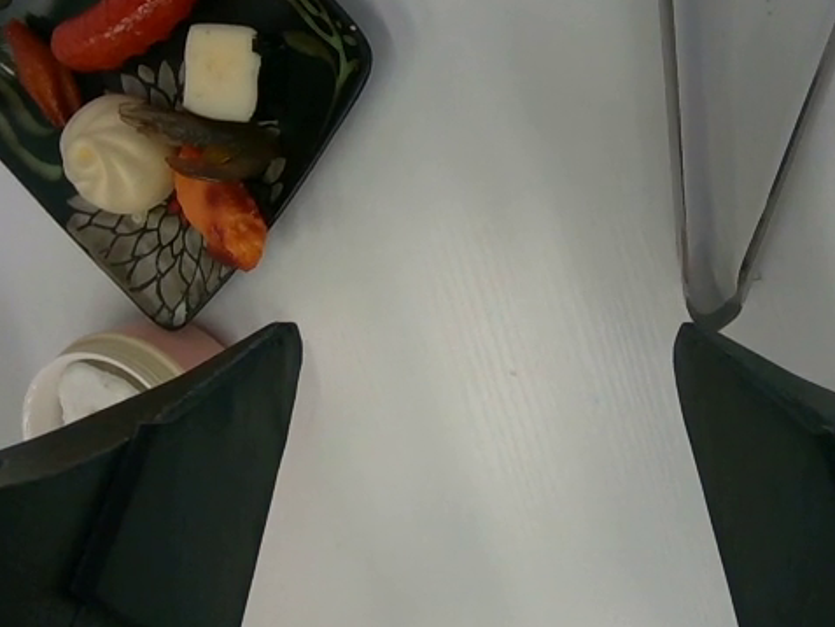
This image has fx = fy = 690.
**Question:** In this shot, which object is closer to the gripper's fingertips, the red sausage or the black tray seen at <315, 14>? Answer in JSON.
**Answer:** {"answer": "black tray"}

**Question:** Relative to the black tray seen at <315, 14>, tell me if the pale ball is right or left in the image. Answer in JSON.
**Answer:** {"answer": "left"}

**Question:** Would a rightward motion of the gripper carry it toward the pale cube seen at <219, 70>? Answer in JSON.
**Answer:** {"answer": false}

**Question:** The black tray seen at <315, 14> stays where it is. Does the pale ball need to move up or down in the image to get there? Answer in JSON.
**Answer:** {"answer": "up"}

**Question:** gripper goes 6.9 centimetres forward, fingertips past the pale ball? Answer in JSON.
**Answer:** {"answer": false}

